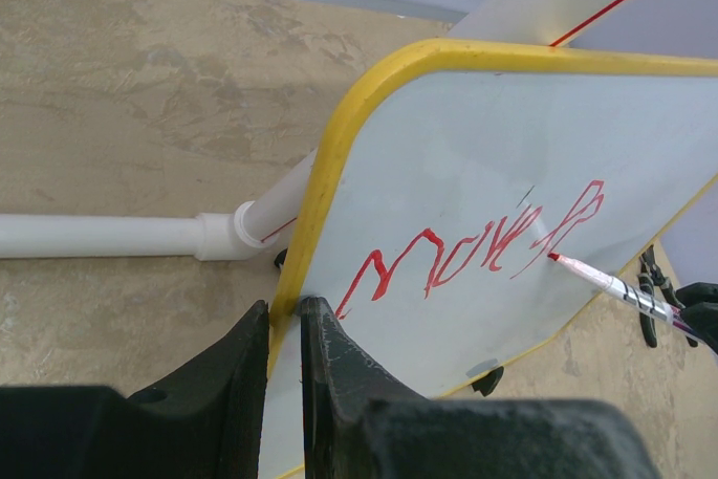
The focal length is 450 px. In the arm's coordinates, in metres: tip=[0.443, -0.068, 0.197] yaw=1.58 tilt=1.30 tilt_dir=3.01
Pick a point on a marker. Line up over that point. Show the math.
Marker: at (650, 305)
Spot straight below the gripper: (292, 305)
Error right in the picture ~ 0.209 m
Error up in the picture ~ 0.023 m
Picture right, in the arm's axes = (cos(yaw), sin(yaw)) = (cos(1.58), sin(1.58)) = (-0.009, 1.000)
Picture up, in the arm's axes = (-sin(yaw), cos(yaw)) = (-1.000, -0.009)
Move = error right * picture right + error up * picture up = 0.209 * (-0.009, 1.000) + 0.023 * (-1.000, -0.009) = (-0.025, 0.209) m
New position = tip + move = (0.443, -0.068) + (-0.025, 0.209) = (0.418, 0.141) m
Length of the move = sqrt((-0.025)**2 + 0.209**2) = 0.210 m
Lined up before the move (within 0.02 m)? 0.210 >= 0.02, so no
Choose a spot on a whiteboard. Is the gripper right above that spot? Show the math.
Whiteboard: at (504, 165)
Spot straight below the gripper: (292, 305)
Error right in the picture ~ 0.056 m
Error up in the picture ~ 0.044 m
Picture right, in the arm's axes = (cos(yaw), sin(yaw)) = (cos(1.58), sin(1.58)) = (-0.009, 1.000)
Picture up, in the arm's axes = (-sin(yaw), cos(yaw)) = (-1.000, -0.009)
Move = error right * picture right + error up * picture up = 0.056 * (-0.009, 1.000) + 0.044 * (-1.000, -0.009) = (-0.045, 0.056) m
New position = tip + move = (0.443, -0.068) + (-0.045, 0.056) = (0.398, -0.012) m
Length of the move = sqrt((-0.045)**2 + 0.056**2) = 0.072 m
Lined up (within 0.02 m)? 0.072 >= 0.02, so no
